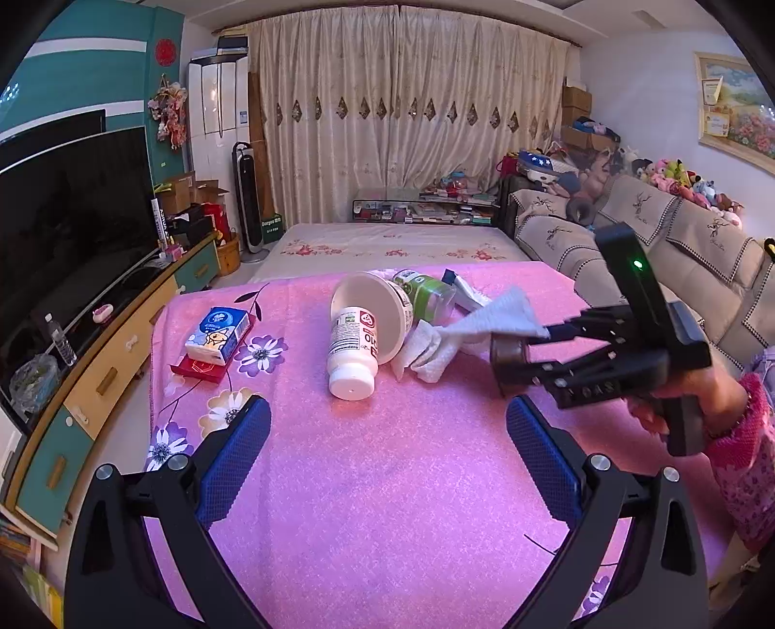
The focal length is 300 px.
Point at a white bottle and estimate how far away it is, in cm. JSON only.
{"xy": [351, 366], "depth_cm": 24.7}
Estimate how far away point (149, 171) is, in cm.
122.0
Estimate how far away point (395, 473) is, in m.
0.205
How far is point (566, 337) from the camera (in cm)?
24.6
